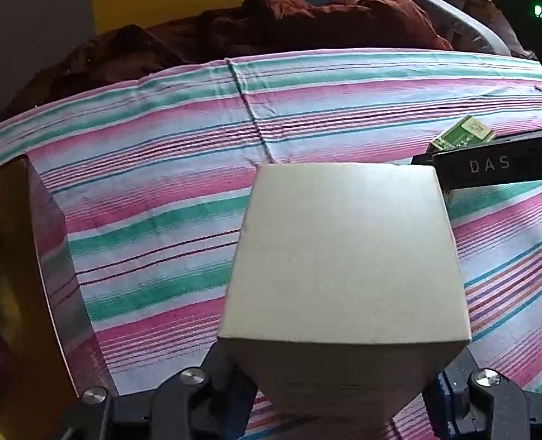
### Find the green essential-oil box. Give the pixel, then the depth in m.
(465, 133), 0.214 metres

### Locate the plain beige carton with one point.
(344, 259)

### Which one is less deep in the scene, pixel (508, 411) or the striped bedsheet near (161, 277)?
pixel (508, 411)

